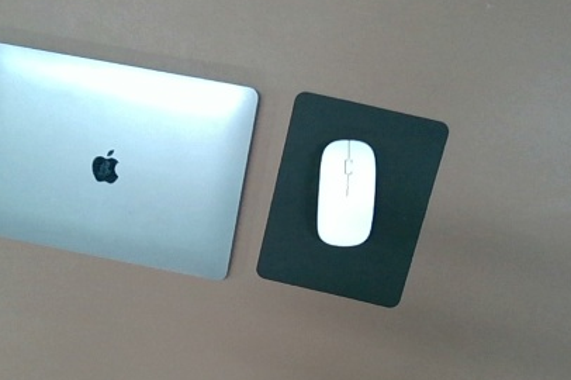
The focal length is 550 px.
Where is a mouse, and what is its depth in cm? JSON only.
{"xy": [346, 207], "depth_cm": 56.4}
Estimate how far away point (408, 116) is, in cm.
57.0
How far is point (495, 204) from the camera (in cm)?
58.3
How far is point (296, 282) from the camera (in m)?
0.616
